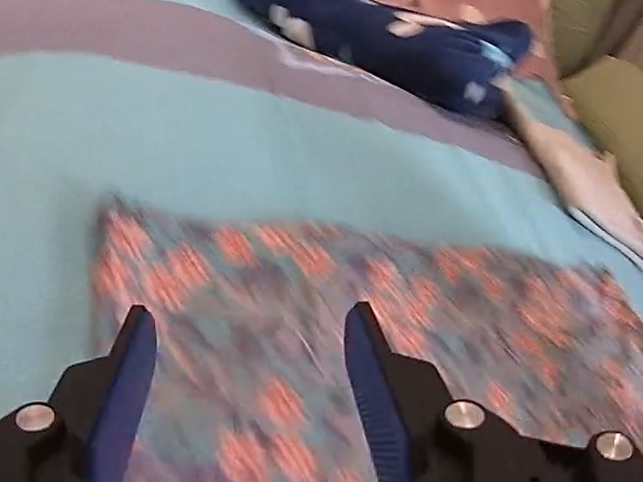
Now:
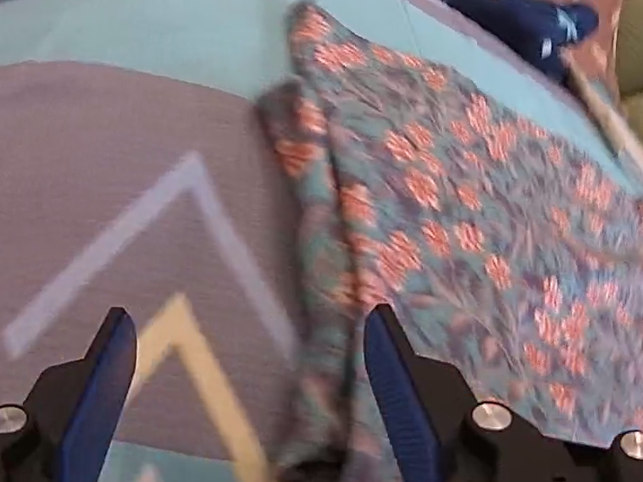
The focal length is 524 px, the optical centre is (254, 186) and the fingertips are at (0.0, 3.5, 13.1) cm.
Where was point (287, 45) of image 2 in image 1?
[89, 291]
